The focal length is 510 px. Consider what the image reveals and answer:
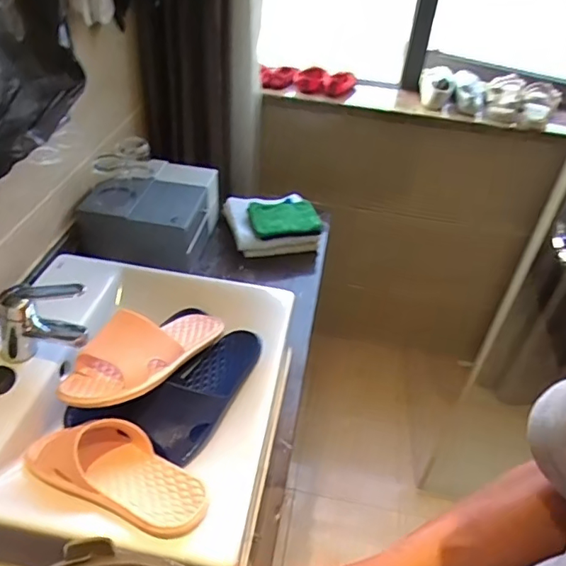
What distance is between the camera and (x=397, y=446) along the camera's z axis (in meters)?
2.037

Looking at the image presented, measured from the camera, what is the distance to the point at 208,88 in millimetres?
1145

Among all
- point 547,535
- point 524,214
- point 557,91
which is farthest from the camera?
point 524,214

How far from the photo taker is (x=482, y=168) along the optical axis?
1234mm

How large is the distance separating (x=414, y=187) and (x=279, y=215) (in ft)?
1.426

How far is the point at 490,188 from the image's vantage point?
4.220 feet

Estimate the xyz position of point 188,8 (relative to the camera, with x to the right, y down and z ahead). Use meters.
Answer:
(-0.186, -0.542, 1.017)

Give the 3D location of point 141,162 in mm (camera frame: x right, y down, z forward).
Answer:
(-288, -245, 1044)

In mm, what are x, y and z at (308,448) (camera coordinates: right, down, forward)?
(102, 659, 2039)

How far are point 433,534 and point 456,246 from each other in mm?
1196

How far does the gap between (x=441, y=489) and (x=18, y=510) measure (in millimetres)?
1300

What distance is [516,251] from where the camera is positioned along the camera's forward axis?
1.461 metres

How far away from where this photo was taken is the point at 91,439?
66.5cm

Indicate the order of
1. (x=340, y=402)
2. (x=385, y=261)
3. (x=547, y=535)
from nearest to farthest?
(x=547, y=535) < (x=385, y=261) < (x=340, y=402)

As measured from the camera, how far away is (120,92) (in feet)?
3.441

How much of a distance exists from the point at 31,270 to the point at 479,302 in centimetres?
130.5

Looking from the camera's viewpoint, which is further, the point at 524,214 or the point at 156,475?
the point at 524,214

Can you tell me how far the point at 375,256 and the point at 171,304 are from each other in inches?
33.70

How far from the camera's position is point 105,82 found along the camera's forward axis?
101.8 cm

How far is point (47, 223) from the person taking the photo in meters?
0.867

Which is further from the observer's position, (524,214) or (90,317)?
(524,214)

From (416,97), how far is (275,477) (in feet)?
2.931
